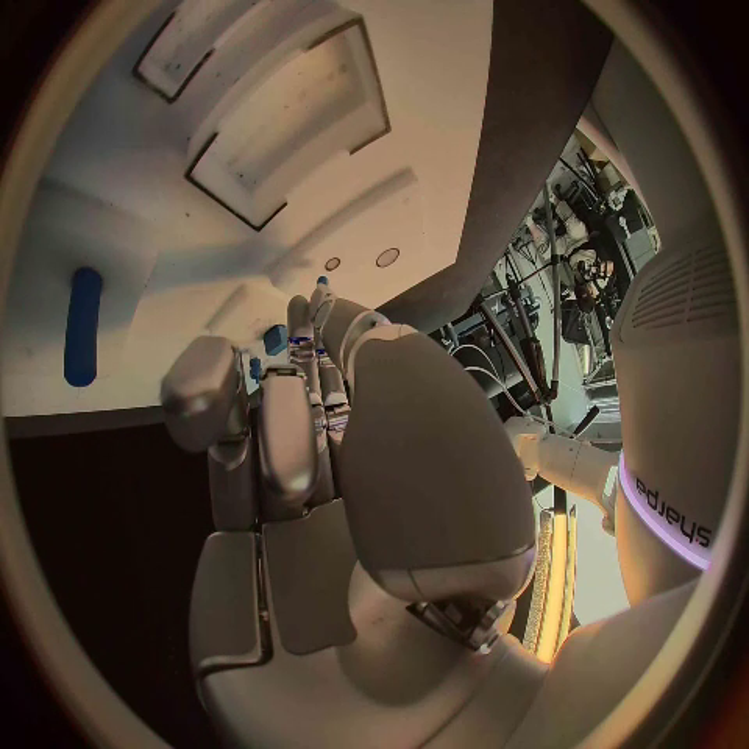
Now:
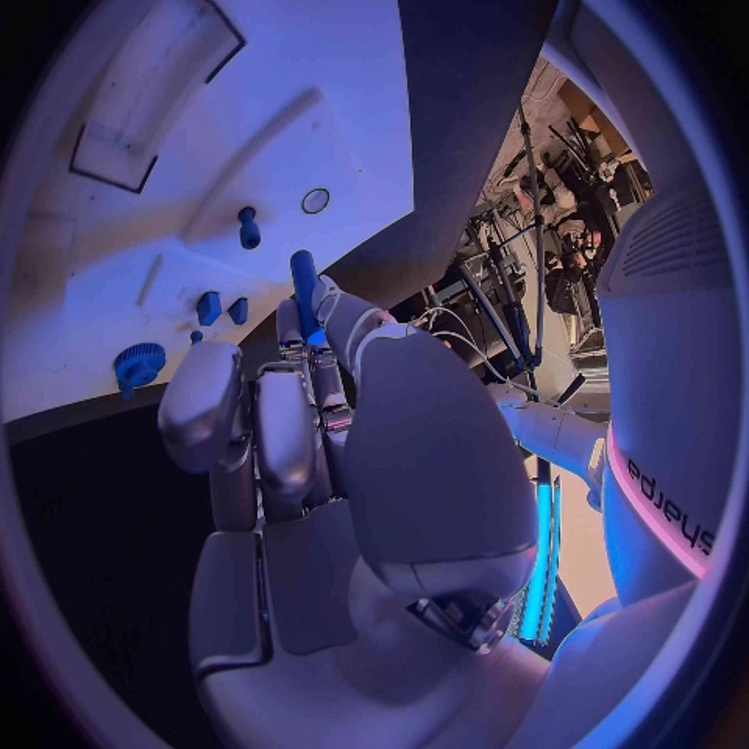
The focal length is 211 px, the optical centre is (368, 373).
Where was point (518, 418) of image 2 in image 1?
[537, 449]
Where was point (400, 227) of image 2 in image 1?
[441, 275]
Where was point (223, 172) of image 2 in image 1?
[325, 226]
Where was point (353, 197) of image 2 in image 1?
[414, 254]
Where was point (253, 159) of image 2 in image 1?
[353, 220]
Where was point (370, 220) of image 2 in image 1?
[420, 271]
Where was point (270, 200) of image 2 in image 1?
[354, 254]
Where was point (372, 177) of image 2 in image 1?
[431, 238]
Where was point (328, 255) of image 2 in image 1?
[381, 298]
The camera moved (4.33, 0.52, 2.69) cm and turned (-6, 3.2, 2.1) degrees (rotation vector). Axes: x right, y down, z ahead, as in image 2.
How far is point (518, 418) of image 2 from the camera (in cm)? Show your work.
Match in image 1: (537, 449)
Lens distortion: too large to triangulate
Estimated depth ≈ 37.7 cm
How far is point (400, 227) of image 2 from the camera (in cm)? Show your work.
Match in image 1: (441, 275)
Lens distortion: too large to triangulate
Estimated depth ≈ 24.4 cm
